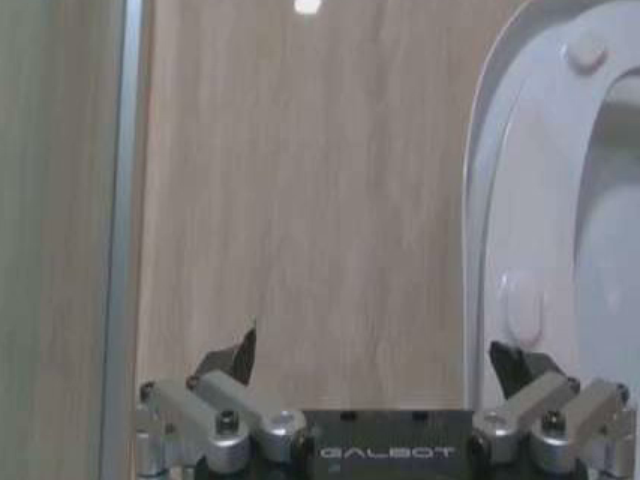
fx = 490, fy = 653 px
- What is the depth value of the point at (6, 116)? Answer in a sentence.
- The estimated depth of the point at (6, 116) from the camera is 28.7 inches.
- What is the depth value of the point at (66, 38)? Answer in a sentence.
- The estimated depth of the point at (66, 38) from the camera is 28.7 inches.
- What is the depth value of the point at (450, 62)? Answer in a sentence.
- The estimated depth of the point at (450, 62) from the camera is 30.3 inches.
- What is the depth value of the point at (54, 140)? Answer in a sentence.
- The estimated depth of the point at (54, 140) from the camera is 28.5 inches.
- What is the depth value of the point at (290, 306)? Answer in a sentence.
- The estimated depth of the point at (290, 306) from the camera is 29.4 inches.
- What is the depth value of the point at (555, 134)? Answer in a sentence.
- The estimated depth of the point at (555, 134) from the camera is 17.2 inches.
